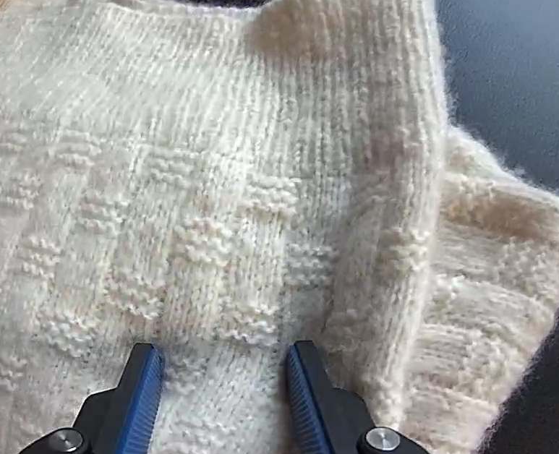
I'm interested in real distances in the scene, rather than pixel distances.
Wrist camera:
**Question:** Can you measure the point at (14,380) to the point at (402,42)?
**Answer:** around 17.8 cm

**Question:** what is distance of the point at (93,372) to the camera
**Answer:** around 12.6 cm

**Question:** At what distance from the camera does the point at (349,53) appear?
**Answer:** around 14.9 cm

**Question:** What's the camera depth reading for the point at (304,301)?
**Answer:** around 12.9 cm

